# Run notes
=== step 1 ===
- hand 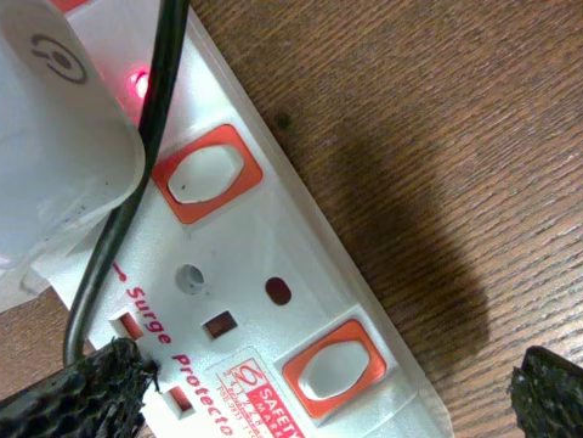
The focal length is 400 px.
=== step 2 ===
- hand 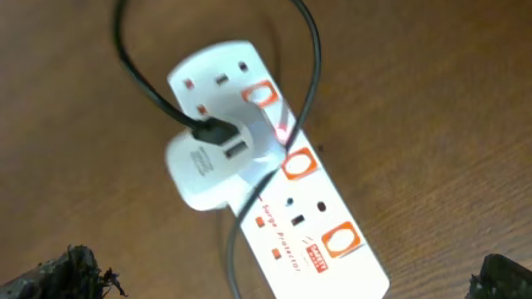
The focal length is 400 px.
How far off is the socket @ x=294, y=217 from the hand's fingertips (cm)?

15.7 centimeters

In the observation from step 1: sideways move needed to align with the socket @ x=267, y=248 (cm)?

left by 1.5 centimeters

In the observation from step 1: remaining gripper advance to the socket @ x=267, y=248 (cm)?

0.7 centimeters

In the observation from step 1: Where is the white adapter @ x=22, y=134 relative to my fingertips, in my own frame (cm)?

left by 4.6 centimeters, then up by 5.8 centimeters, then back by 1.4 centimeters

